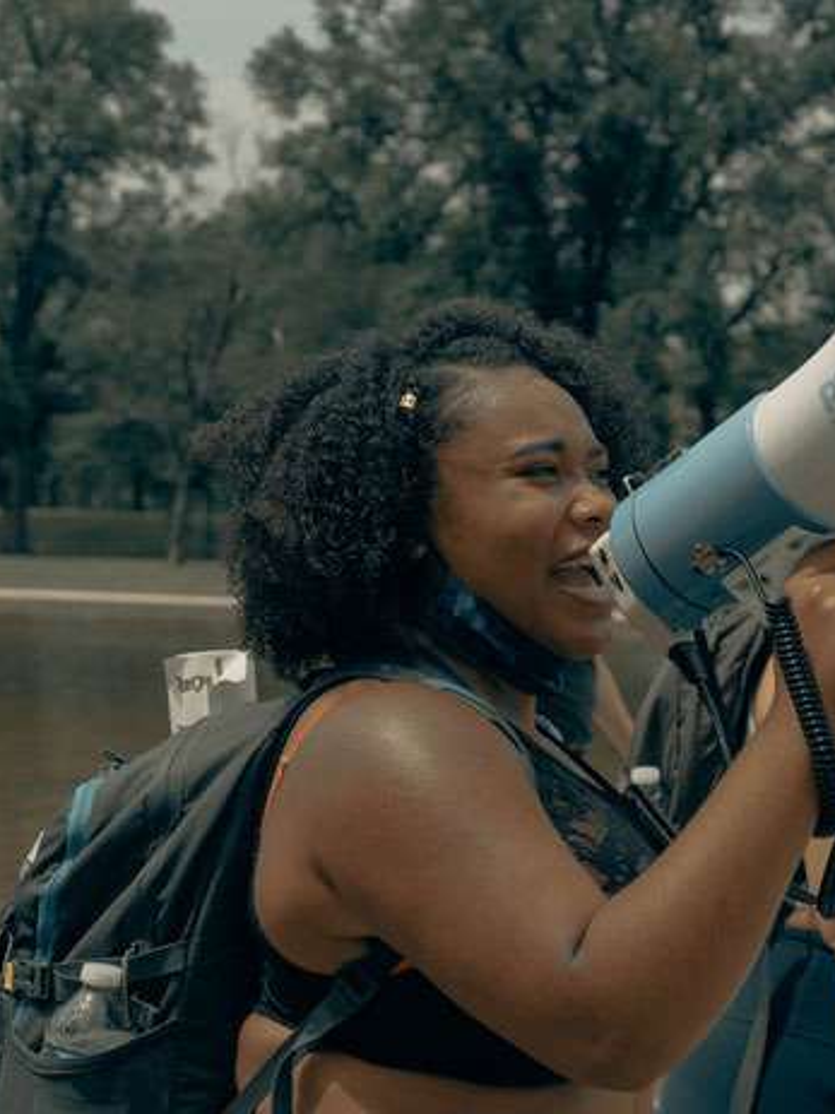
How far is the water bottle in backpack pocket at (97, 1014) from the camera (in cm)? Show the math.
Opposite edges: (91, 960), (91, 1056)
True size ≈ 8.3 cm
Size in the image = 1056 - 960 = 96 px
Focal length ≈ 2320 px
Depth = focal length * true size / size in the image = 2320 * 8.3 / 96 = 200.6 cm
